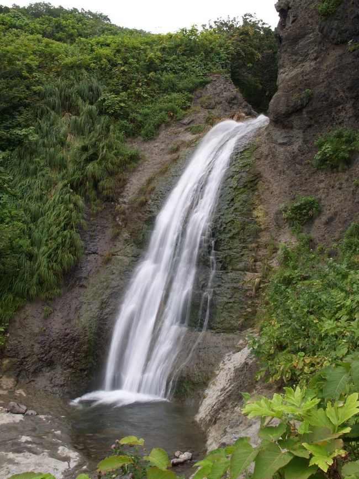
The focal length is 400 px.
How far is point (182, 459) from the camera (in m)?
5.05
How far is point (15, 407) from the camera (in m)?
6.88
